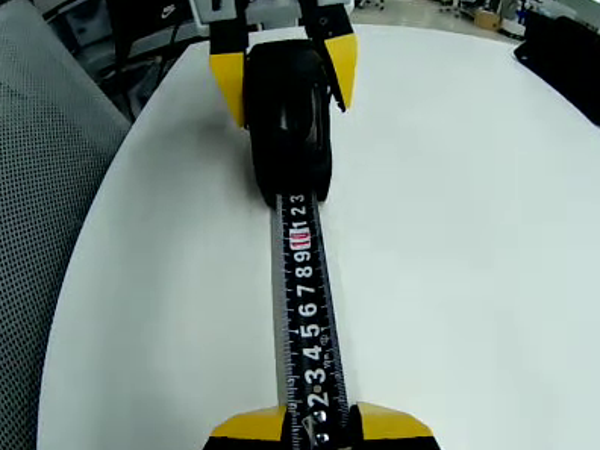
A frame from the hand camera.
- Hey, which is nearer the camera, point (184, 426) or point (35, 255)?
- Point (184, 426).
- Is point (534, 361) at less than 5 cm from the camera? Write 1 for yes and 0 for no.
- 0
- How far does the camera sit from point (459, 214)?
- Looks like 18.5 cm.
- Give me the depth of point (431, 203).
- Its depth is about 19.2 cm.
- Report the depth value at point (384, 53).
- It's roughly 37.4 cm from the lens.
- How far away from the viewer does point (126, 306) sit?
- Roughly 15.7 cm.
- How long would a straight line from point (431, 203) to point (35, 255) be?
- Roughly 27.7 cm in a straight line.
